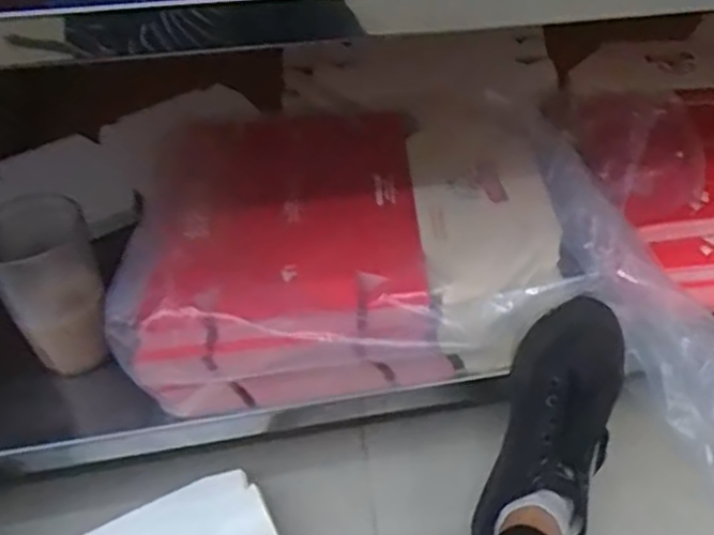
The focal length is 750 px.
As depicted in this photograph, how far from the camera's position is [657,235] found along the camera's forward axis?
27.21 inches

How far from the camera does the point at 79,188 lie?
1.071m

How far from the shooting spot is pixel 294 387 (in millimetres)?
655

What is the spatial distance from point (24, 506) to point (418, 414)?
36.1 cm

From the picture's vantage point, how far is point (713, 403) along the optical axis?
1.845 feet

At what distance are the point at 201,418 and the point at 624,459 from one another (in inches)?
16.26

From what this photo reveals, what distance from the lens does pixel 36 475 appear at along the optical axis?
701mm

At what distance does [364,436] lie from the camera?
2.549 feet

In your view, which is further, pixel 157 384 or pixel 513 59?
pixel 513 59

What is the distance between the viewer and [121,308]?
0.629m

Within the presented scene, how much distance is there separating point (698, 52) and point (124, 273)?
2.897 ft

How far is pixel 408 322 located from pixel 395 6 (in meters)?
0.281

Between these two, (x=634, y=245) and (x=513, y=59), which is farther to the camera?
(x=513, y=59)

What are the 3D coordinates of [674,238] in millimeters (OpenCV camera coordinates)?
(308, -27, 690)

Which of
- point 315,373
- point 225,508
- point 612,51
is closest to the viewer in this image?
point 315,373

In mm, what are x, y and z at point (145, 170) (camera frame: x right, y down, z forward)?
(-297, -141, 1116)

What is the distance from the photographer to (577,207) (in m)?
0.755

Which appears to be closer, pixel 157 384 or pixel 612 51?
pixel 157 384

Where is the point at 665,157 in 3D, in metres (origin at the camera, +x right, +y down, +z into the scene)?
(0.314, -0.111, 0.722)

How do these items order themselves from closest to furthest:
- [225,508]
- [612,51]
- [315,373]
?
[315,373], [225,508], [612,51]

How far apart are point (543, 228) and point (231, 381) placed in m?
0.300

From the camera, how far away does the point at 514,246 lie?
2.160ft

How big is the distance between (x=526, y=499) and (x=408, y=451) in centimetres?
19.7
